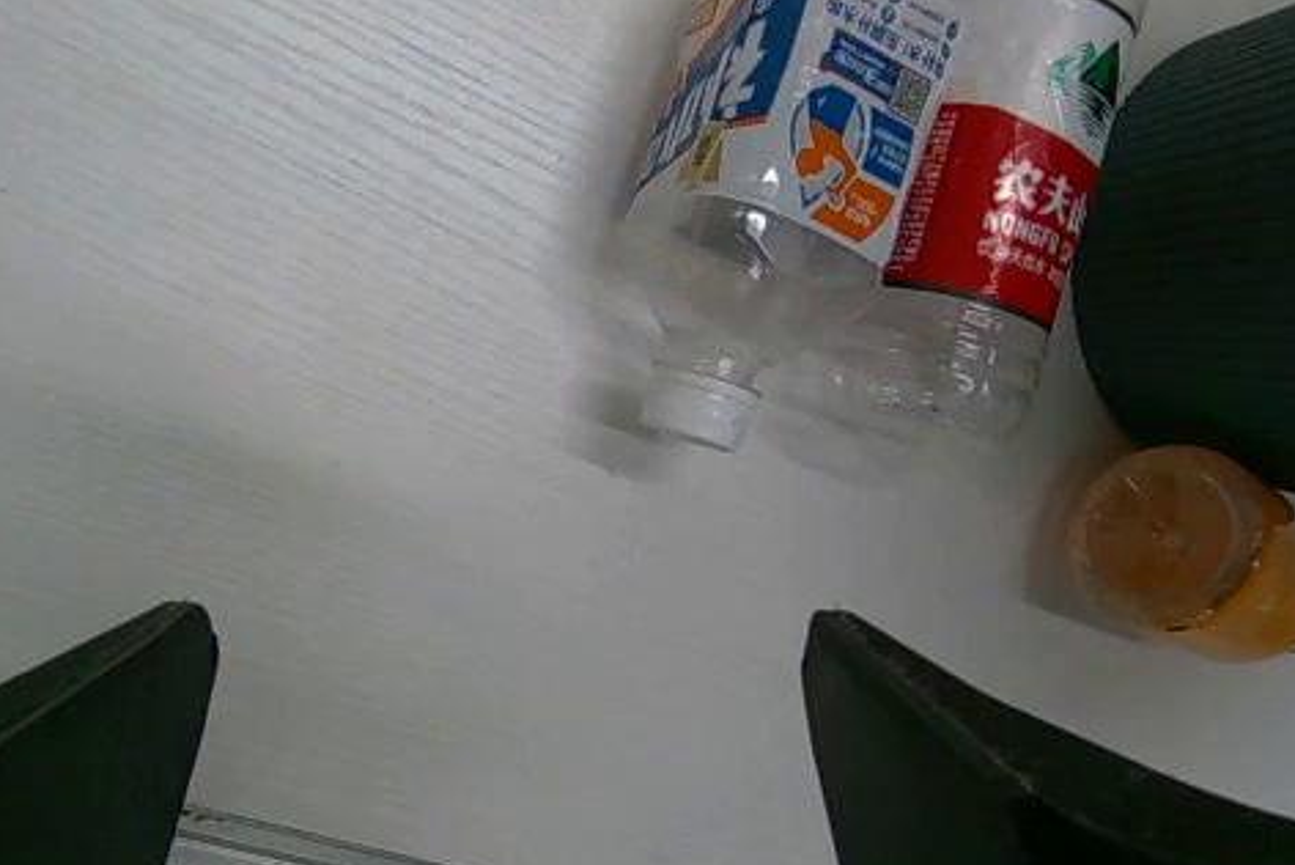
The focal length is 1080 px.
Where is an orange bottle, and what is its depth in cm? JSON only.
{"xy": [1192, 547], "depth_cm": 34.4}
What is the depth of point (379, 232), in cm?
30.0
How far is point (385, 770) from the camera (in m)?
0.32
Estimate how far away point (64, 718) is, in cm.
10.6
